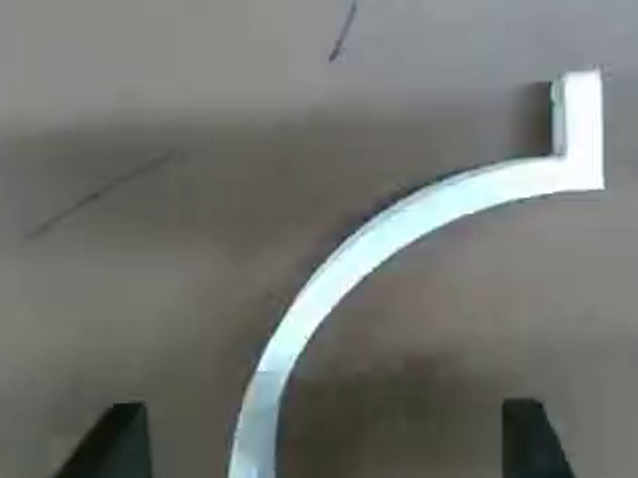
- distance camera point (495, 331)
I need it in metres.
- 0.188 m.
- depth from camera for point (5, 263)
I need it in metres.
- 0.198 m.
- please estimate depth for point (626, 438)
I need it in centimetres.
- 19.0 cm.
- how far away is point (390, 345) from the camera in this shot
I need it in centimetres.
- 19.1 cm.
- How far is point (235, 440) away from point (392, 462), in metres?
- 0.040 m.
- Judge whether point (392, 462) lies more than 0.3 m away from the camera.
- No.
